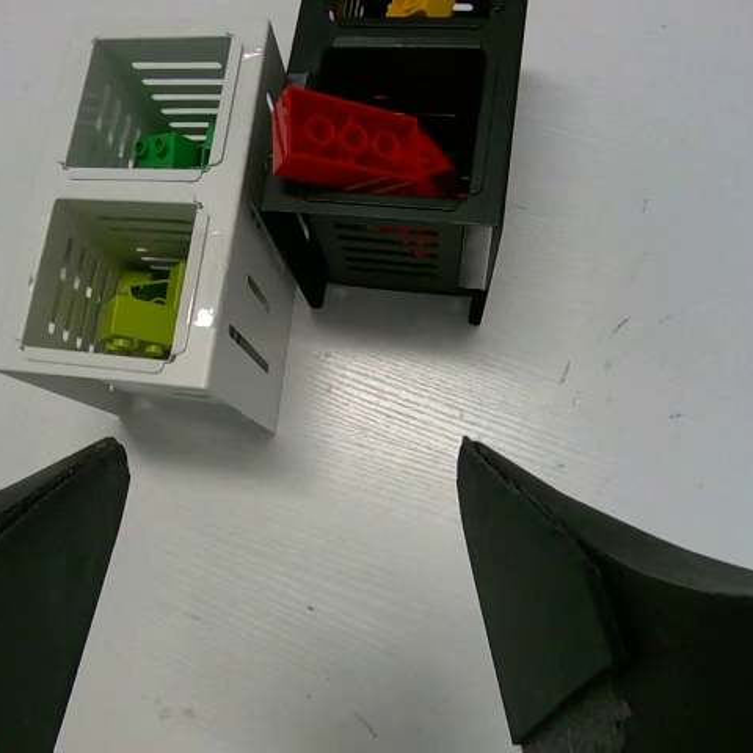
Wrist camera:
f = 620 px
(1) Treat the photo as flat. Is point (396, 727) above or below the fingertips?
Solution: below
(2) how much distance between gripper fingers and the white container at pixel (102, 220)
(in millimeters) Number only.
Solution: 216
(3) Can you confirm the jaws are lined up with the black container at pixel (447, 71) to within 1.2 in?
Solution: nope
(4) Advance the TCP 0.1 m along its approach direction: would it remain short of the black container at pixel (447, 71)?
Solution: yep
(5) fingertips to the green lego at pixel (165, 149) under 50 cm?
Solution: yep
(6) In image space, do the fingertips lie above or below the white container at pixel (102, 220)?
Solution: below
